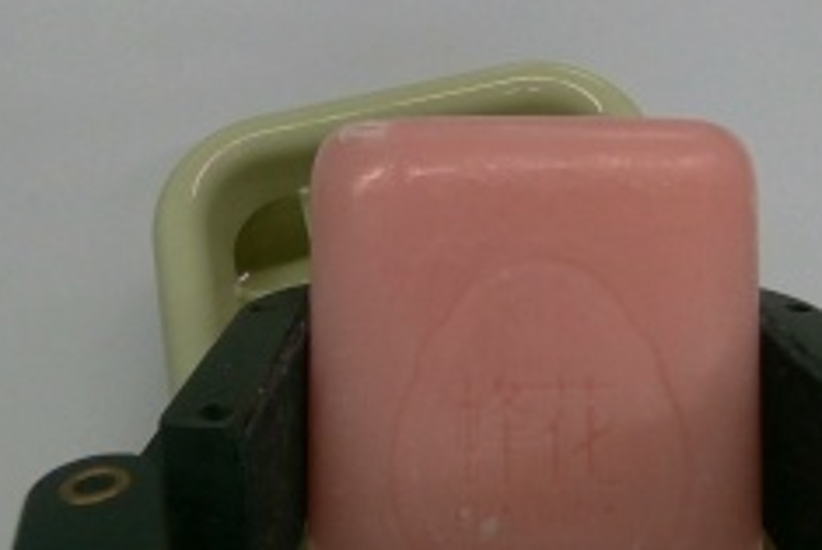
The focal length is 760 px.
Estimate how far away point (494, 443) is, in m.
0.07
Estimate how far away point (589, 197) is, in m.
0.07
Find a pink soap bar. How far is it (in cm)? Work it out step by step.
Pixel: (536, 485)
Edge pixels: (313, 416), (757, 416)
Apparent size = 757 - 313 = 444 px
Real size ≈ 4.6 cm
Distance from the camera = focal length × real size / apparent size = 760 × 4.6 / 444 = 7.9 cm
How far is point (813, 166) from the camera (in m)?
0.16
